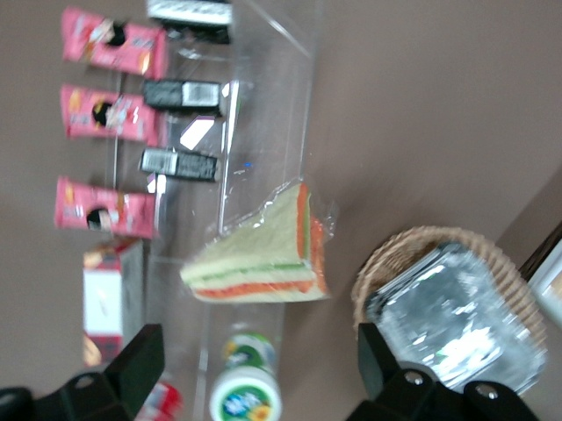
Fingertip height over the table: 33.8 cm
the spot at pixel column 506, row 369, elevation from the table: 5.2 cm
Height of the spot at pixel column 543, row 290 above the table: 2.6 cm
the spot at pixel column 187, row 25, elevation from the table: 14.1 cm
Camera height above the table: 48.3 cm
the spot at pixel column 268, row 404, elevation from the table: 23.4 cm
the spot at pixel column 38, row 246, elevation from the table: 0.0 cm
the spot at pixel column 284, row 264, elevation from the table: 24.9 cm
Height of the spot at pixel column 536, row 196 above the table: 0.0 cm
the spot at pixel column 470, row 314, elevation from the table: 5.1 cm
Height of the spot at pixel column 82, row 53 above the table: 7.0 cm
